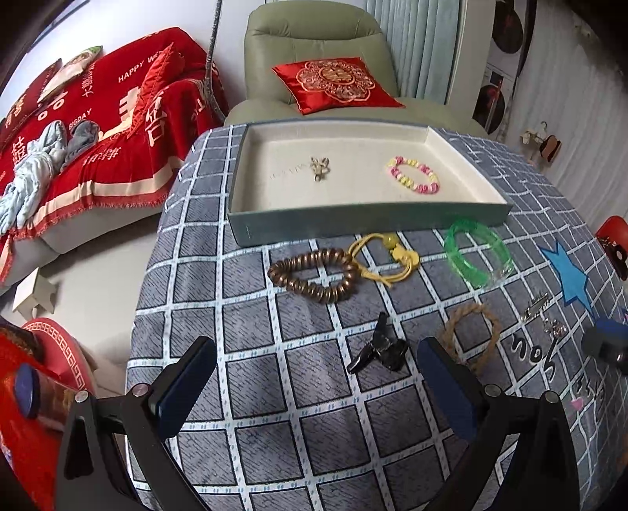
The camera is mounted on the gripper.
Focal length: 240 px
Find the distance between pixel (468, 250) and the camera. about 199 mm
In terms of depth, which comes first from the camera: pixel (122, 201) or pixel (259, 396)? pixel (259, 396)
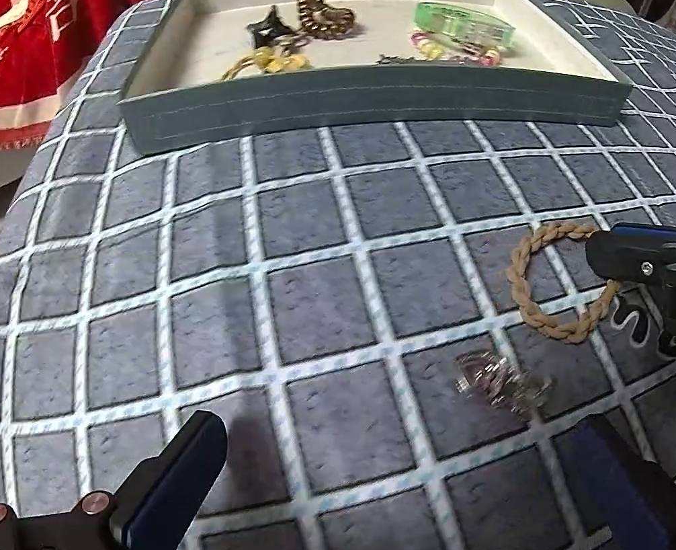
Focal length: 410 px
Find the distance between pixel (558, 527) and the camera. about 99 mm
In terms of depth, which comes first from the camera: pixel (230, 416) or pixel (640, 124)? pixel (230, 416)
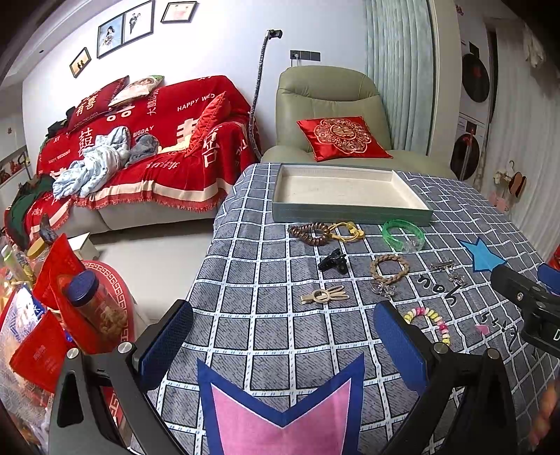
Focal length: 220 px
Find the distance between pixel (386, 412) and the camera. about 124 mm
In terms of depth, which comes first from the camera: pixel (178, 154) or pixel (334, 251)? pixel (334, 251)
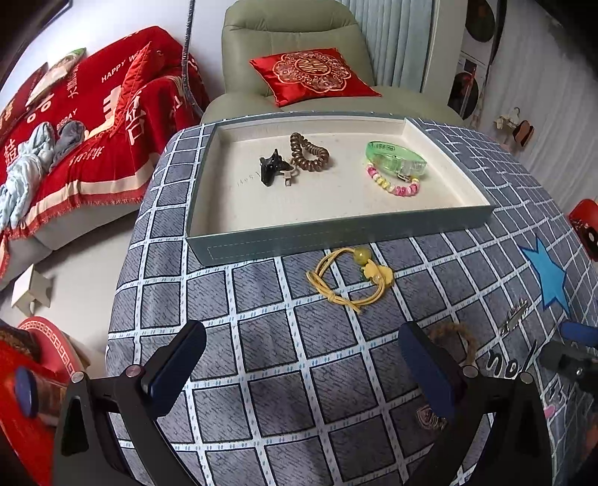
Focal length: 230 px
Find the distance between pixel (178, 345) and the camera. about 81 mm
In terms of depth, which comes first from the camera: pixel (110, 215) or pixel (395, 239)? pixel (395, 239)
